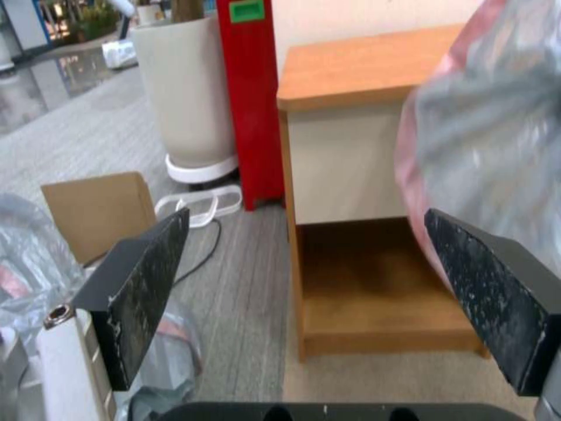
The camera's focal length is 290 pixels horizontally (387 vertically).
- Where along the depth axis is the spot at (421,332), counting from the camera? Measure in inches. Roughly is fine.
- 22 inches
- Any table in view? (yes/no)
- Yes
